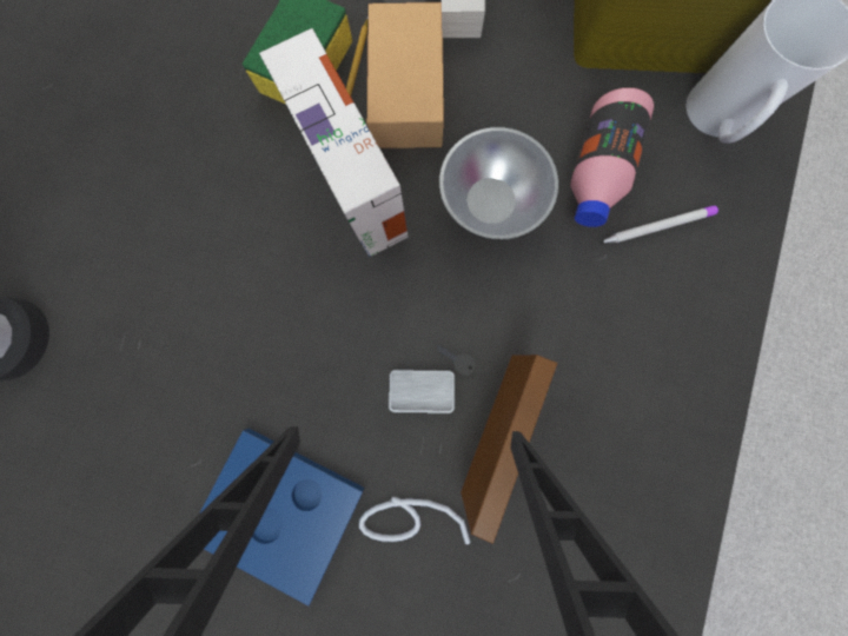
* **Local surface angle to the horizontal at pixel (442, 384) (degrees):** 0
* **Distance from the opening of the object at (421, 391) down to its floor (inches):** 0.3
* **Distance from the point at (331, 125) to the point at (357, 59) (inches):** 7.7
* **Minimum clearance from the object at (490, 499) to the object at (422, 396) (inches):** 1.5
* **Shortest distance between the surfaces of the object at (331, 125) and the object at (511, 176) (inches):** 1.7
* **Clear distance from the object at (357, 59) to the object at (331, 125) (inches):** 0.6
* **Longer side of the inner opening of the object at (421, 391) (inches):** 2.5
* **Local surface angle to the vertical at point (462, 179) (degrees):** 49
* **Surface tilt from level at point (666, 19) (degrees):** 90
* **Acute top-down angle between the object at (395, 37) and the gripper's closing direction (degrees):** 88
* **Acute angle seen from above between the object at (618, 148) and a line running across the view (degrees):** 71
